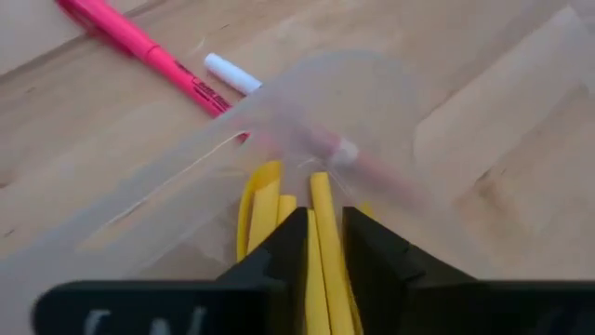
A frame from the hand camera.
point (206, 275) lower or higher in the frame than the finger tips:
lower
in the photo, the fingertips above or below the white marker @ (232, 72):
below
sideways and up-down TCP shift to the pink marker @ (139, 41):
left by 90 millimeters, up by 65 millimeters
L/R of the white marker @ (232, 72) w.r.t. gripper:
left
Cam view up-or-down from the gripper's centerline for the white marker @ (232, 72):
up
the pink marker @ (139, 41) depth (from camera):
148 millimeters
